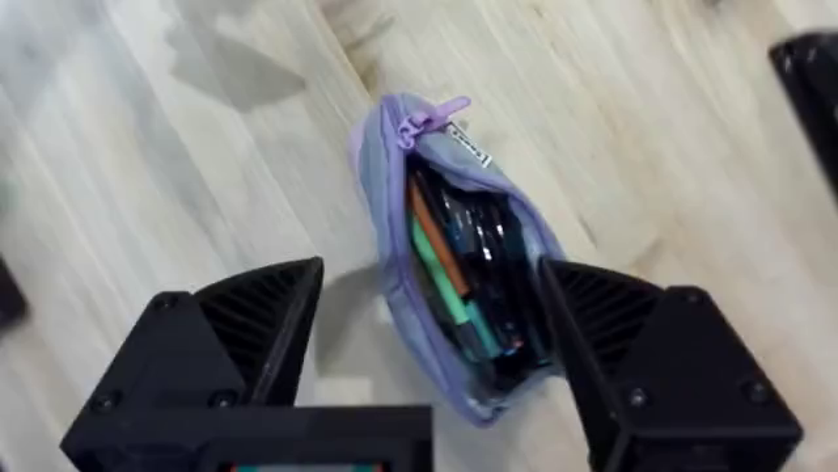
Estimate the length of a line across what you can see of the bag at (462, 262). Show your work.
Physical size ≈ 19.6 cm
Opposite edges: (369, 114), (537, 381)
Apparent size = √((537 − 369)² + (381 − 114)²) = 315 px
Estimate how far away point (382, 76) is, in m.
0.362
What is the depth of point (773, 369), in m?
0.362
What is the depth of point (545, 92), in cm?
36.7
